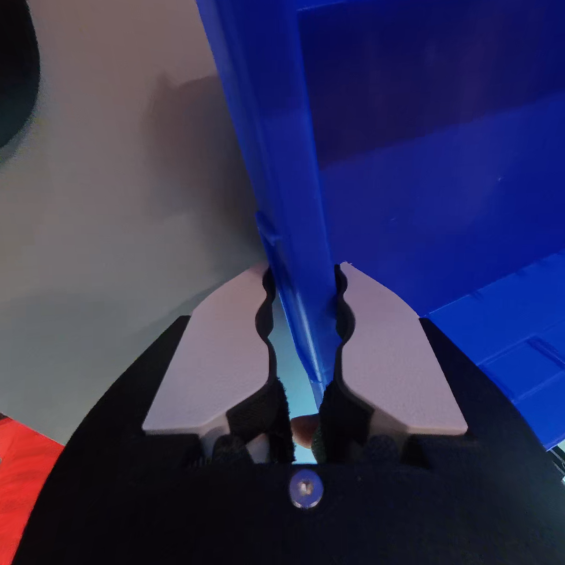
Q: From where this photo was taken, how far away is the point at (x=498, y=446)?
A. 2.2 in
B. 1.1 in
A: A. 2.2 in
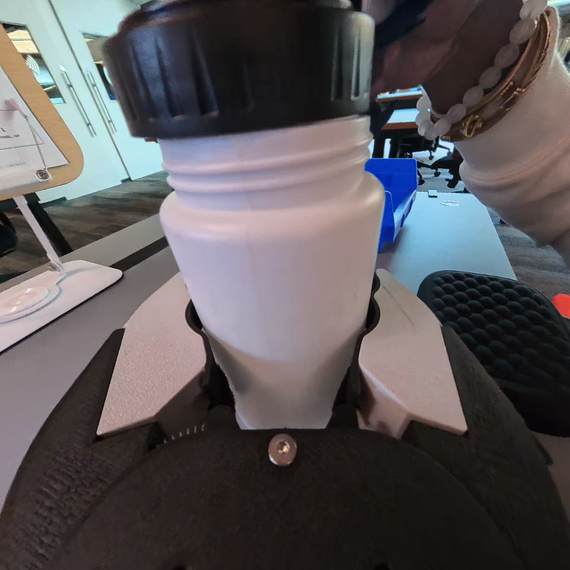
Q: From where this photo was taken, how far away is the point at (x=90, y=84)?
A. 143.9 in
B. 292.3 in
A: A. 143.9 in
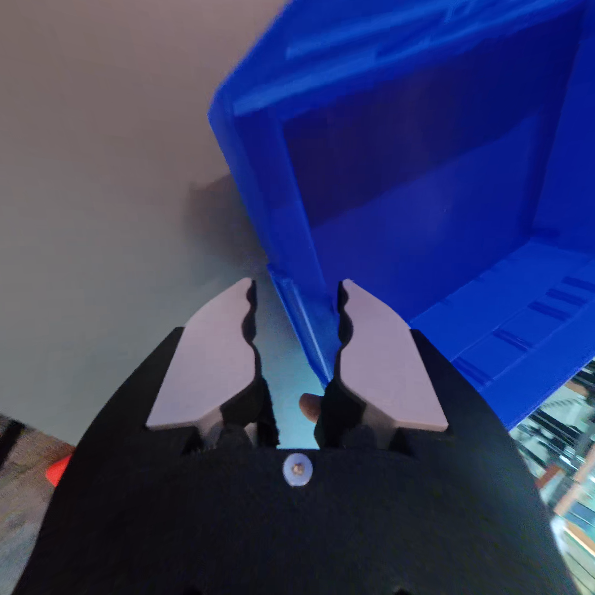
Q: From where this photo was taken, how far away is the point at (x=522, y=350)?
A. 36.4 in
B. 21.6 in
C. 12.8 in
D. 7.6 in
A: D. 7.6 in
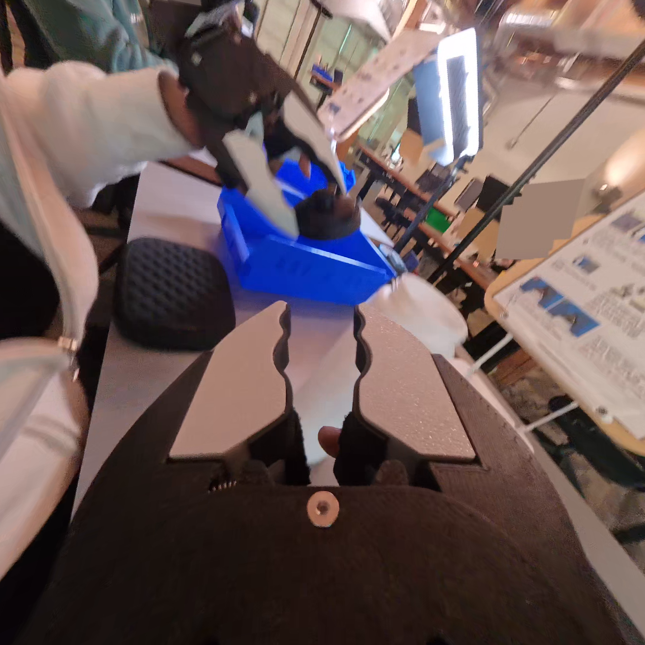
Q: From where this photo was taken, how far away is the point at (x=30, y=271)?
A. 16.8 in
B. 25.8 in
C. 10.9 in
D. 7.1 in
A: D. 7.1 in
